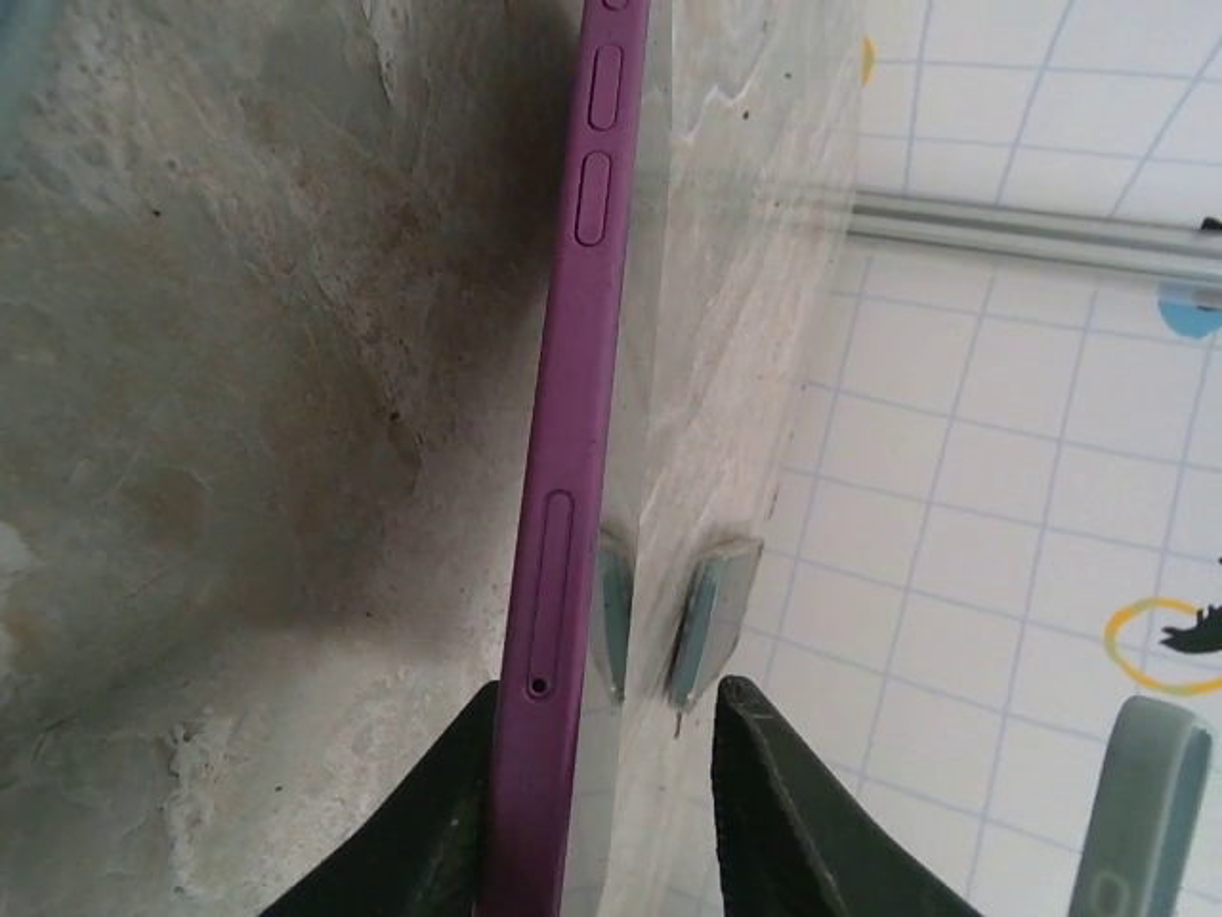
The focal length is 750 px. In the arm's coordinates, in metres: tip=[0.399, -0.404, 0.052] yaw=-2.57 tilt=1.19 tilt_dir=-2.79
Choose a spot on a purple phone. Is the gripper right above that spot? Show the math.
Purple phone: pixel (592, 396)
Spot straight below the gripper: (349, 623)
Error right in the picture ≈ 0.013 m
Error up in the picture ≈ 0.039 m
Picture right, in the arm's axes = (cos(yaw), sin(yaw)) = (cos(-2.57), sin(-2.57)) = (-0.841, -0.541)
Picture up, in the arm's axes = (-sin(yaw), cos(yaw)) = (0.541, -0.841)
Move = error right · picture right + error up · picture up = 0.013 · (-0.841, -0.541) + 0.039 · (0.541, -0.841) = (0.010, -0.040) m
Target = tip + move = (0.399, -0.404) + (0.010, -0.040) = (0.409, -0.444) m
Length of the move = √(0.010² + (-0.040)²) = 0.041 m
Lined up (within 0.02 m)? 0.041 ≥ 0.02, so no
